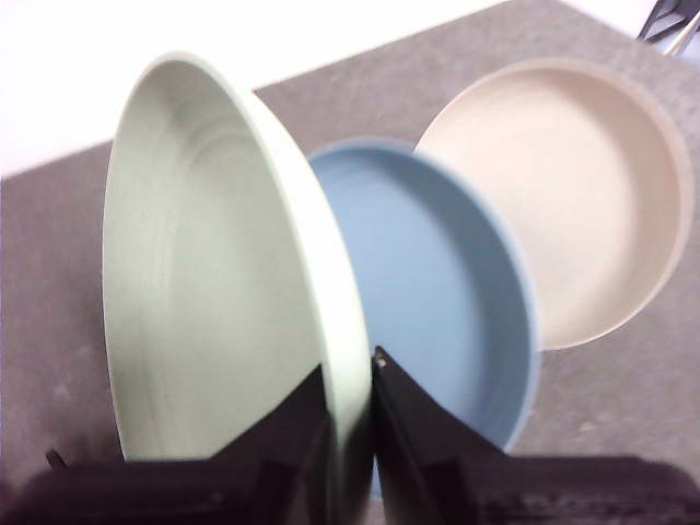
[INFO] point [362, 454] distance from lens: 10.1cm
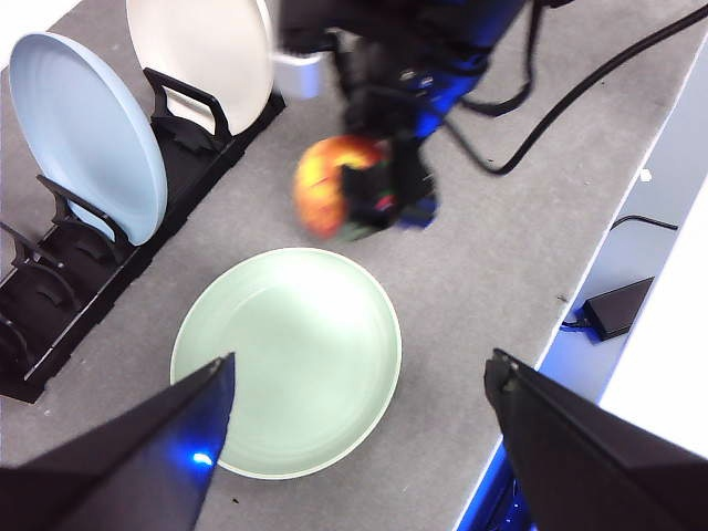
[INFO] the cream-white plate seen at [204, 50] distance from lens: 53.4cm
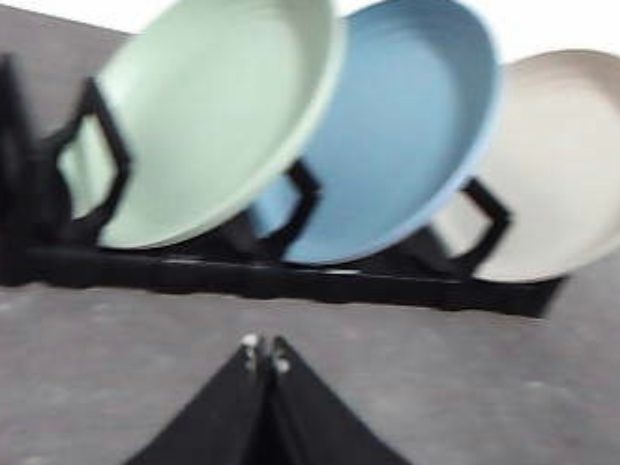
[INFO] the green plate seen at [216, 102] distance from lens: 51.0cm
